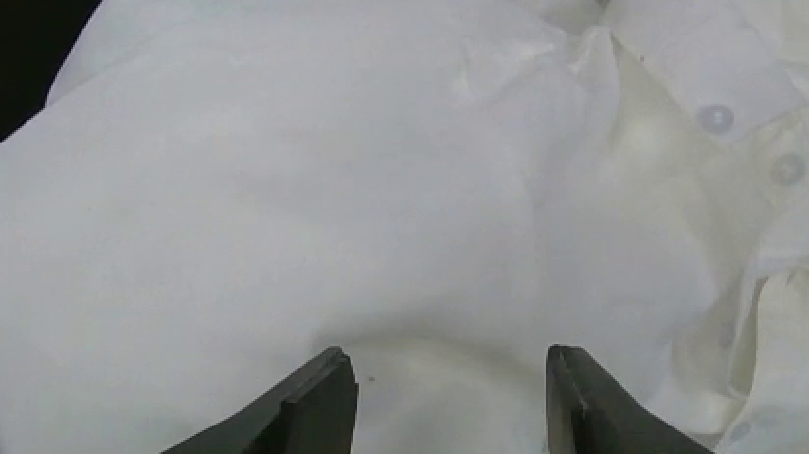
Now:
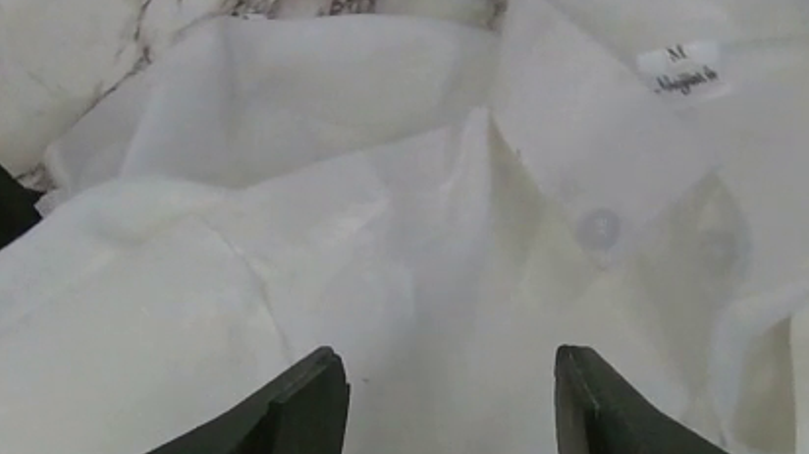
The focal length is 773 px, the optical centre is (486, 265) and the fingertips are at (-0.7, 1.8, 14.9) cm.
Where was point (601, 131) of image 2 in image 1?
[722, 55]
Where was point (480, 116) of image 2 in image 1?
[601, 30]
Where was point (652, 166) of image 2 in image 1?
[760, 89]
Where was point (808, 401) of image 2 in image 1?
[765, 356]
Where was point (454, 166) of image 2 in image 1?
[580, 55]
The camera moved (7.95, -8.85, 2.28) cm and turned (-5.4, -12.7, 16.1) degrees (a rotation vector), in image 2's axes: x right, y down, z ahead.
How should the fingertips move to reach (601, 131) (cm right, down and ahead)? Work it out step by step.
Same point in image 1: (722, 55)
Lens distortion: small
With the camera's turn undone = (722, 55) rotated by (5.4, 12.7, -16.1) degrees = (846, -140)
Disparity in y = -140 - 131 = -271 px
Pixels from centre = -140 - 265 = -405 px
Depth = (focal length * move down - pixels from centre * move ahead) / disparity = (773 * (-8.85) - (-405) * 2.28) / (-271) = (-6841.05 - (-923.4)) / (-271) = -5917.65 / (-271) = 21.8 cm
Right of the camera = (x - centre x) * depth / focal length = (601 - 486) * 21.8 / 773 = 3.2 cm
Down from the camera = (y - centre y) * depth / focal length = (131 - 265) * 21.8 / 773 = -3.8 cm
Offset = (right, down, depth) - fingertips = (3.2, -3.8, 21.8) - (-0.7, 1.8, 14.9) = (3.9, -5.6, 6.9) cm
Between the fingers? no
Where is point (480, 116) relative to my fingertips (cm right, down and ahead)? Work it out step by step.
Same point in image 1: (601, 30)
Lens distortion: small
With the camera's turn undone = (601, 30) rotated by (5.4, 12.7, -16.1) degrees = (702, -116)
Disparity in y = -116 - 116 = -232 px
Pixels from centre = -116 - 265 = -381 px
Depth = (focal length * move down - pixels from centre * move ahead) / disparity = (773 * (-8.85) - (-381) * 2.28) / (-232) = (-6841.05 - (-868.68)) / (-232) = -5972.37 / (-232) = 25.7 cm
Right of the camera = (x - centre x) * depth / focal length = (480 - 486) * 25.7 / 773 = -0.2 cm
Down from the camera = (y - centre y) * depth / focal length = (116 - 265) * 25.7 / 773 = -5.0 cm
Offset = (right, down, depth) - fingertips = (-0.2, -5.0, 25.7) - (-0.7, 1.8, 14.9) = (0.5, -6.8, 10.8) cm
Between the fingers? no
